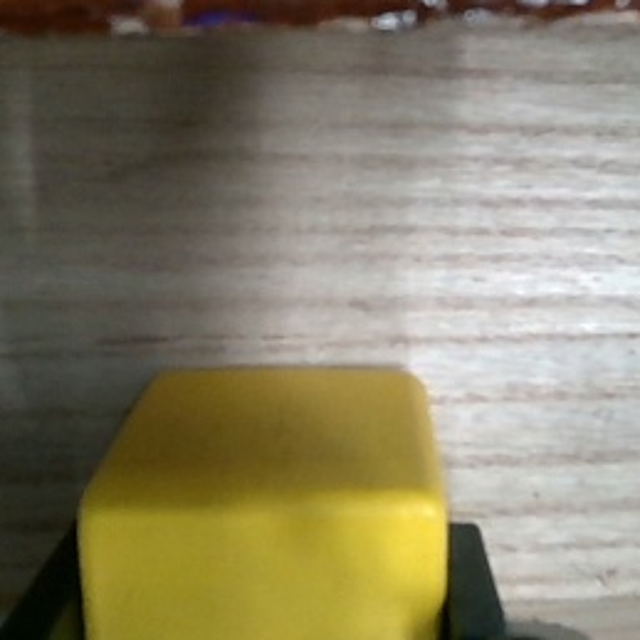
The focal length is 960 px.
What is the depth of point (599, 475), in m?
0.185
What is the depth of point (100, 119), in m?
0.166
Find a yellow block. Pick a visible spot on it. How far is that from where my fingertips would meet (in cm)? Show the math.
Where the fingertips would meet: at (281, 574), depth ≈ 16.4 cm
Yellow block: at (265, 512), depth ≈ 13.0 cm
Forward = object depth - fingertip depth = 13.0 - 16.4 = -3.4 cm
Right of the fingertips ≈ 0.0 cm
Down from the fingertips ≈ -2.1 cm
Straight-line distance = √(forward² + right² + down²) = √((-3.4)² + 0.0² + (-2.1)²) = 4.0 cm
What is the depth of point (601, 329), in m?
0.180
